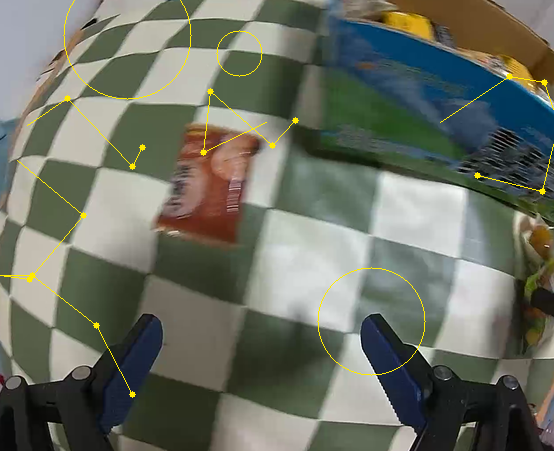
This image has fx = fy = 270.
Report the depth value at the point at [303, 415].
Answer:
15.8 cm
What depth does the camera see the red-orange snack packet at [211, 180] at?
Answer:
19.5 cm
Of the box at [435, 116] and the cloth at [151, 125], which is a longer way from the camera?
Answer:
the cloth
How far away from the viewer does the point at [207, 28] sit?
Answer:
23.2 cm
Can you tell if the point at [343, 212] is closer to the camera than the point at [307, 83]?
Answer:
yes
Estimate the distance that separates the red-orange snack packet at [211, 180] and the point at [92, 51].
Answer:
27.5 cm
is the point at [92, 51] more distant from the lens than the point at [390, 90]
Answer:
yes
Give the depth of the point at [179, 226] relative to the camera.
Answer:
19.0 cm
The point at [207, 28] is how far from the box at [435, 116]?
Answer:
24.6 cm
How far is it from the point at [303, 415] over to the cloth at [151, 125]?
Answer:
25.8 cm
